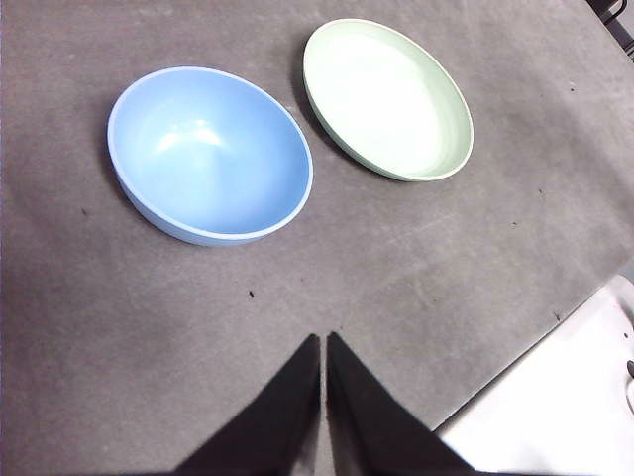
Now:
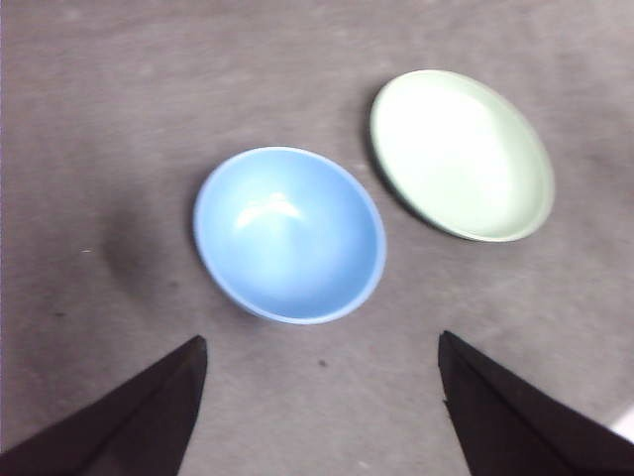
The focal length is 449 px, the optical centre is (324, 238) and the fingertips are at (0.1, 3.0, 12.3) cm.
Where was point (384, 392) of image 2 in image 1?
[315, 320]
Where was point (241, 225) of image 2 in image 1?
[161, 149]
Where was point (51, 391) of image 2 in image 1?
out of view
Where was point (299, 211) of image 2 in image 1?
[225, 141]
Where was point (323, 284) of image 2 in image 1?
[251, 209]
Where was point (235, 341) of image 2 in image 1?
[155, 271]
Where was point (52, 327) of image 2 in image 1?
out of view
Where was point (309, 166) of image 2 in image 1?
[235, 92]
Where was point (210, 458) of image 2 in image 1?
[128, 387]
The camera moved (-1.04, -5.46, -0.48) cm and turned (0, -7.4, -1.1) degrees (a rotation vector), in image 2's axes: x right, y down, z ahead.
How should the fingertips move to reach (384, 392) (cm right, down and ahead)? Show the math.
Match in image 1: (315, 320)
Lens distortion: small
Corrected for the turn = (315, 320) rotated by (0, 7.4, 1.1) degrees = (372, 321)
Shift in y = 321 - 392 = -71 px
Pixels from centre = 321 - 238 = 83 px
Depth = (focal length * move down - pixels from centre * move ahead) / shift = (449 * (-5.46) - 83 * (-0.48)) / (-71) = (-2451.54 - (-39.84)) / (-71) = -2411.7 / (-71) = 34.0 cm
Right of the camera = (x - centre x) * depth / focal length = (384 - 324) * 34.0 / 449 = 4.5 cm
Down from the camera = (y - centre y) * depth / focal length = (392 - 238) * 34.0 / 449 = 11.7 cm
Offset = (right, down, depth) - fingertips = (4.5, 11.7, 34.0) - (0.1, 3.0, 12.3) = (4.4, 8.7, 21.7) cm
Between the fingers? no
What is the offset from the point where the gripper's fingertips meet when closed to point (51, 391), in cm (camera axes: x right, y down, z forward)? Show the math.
Match in image 1: out of view, so can't triangulate
Depth: about 27.8 cm
Right of the camera = (x - centre x) * depth / focal length = (51 - 324) * 27.8 / 449 = -16.9 cm
Down from the camera = (y - centre y) * depth / focal length = (391 - 238) * 27.8 / 449 = 9.5 cm
Offset = (right, down, depth) - fingertips = (-16.9, 9.5, 27.8) - (0.1, 3.0, 12.3) = (-17.0, 6.5, 15.5) cm
Between the fingers? no
